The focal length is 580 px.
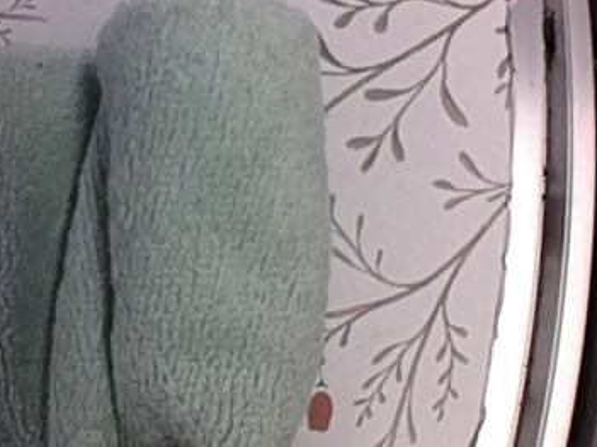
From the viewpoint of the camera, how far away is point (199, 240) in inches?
3.28

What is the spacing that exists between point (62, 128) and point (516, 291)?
0.104 m

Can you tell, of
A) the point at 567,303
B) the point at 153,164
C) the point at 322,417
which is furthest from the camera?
the point at 567,303

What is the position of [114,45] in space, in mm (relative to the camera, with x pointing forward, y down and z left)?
(85, -28, 29)

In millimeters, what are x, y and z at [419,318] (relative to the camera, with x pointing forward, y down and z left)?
(122, 20, -26)

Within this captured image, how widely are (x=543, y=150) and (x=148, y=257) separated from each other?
121 mm

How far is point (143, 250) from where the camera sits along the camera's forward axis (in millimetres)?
83

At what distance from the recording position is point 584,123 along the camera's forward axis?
15.4cm

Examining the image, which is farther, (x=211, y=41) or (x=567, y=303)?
(x=567, y=303)

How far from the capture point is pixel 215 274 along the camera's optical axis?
8.3 centimetres

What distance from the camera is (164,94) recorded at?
0.084 meters

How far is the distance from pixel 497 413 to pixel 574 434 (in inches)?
1.54

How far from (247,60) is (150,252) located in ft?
0.107

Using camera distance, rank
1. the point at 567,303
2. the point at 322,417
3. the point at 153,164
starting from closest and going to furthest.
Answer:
the point at 153,164 < the point at 322,417 < the point at 567,303

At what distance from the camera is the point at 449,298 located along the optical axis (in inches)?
4.86

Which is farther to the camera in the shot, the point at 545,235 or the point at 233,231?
the point at 545,235

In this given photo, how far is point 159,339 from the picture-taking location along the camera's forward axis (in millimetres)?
82

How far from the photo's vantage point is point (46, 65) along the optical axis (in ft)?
0.336

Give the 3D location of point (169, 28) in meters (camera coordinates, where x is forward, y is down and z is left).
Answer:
(0.084, -0.030, 0.020)

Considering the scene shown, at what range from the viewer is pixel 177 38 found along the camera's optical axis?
0.276ft

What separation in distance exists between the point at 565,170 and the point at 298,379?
0.106 m

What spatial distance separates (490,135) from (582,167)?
0.043 meters
